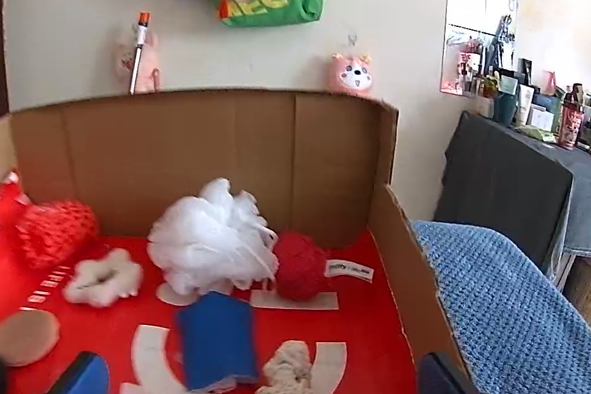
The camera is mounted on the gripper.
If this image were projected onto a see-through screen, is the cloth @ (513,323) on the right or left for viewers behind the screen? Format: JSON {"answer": "left"}
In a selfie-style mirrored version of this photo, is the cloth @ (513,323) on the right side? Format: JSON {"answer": "no"}
